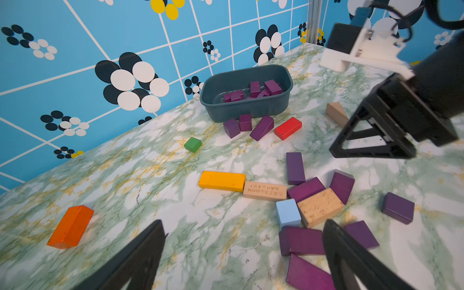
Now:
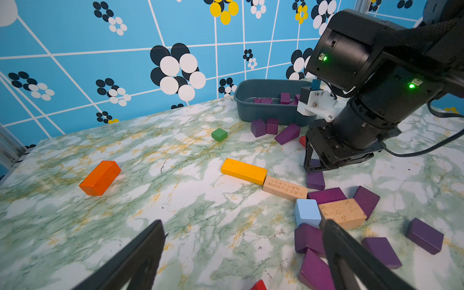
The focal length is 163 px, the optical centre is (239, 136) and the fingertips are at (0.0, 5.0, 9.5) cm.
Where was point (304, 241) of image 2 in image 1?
[288, 246]
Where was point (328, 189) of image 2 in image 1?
[307, 180]
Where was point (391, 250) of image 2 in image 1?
[369, 232]
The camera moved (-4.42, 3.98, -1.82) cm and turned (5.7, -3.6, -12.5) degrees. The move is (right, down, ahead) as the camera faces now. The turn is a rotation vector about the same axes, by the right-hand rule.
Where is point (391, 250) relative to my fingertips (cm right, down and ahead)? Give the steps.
In image 1: (369, 232)
Lens distortion: small
With the camera's turn undone = (369, 232) rotated by (-5.7, 3.6, 12.5) degrees = (368, 293)
Parallax in y = 293 - 250 = 43 px
Pixels from centre = 293 - 136 = 157 px
Depth = (focal length × move down - pixels from centre × move ahead) / parallax = (163 × 3.98 - 157 × (-1.82)) / 43 = (648.74 - (-285.74)) / 43 = 934.48 / 43 = 21.7 cm
Right of the camera ≈ 20.3 cm
Down from the camera ≈ 14.5 cm
Offset = (right, down, depth) - fingertips = (20.3, 14.5, 21.7) - (0.0, 5.0, 9.5) = (20.3, 9.5, 12.2) cm
Between the fingers? no
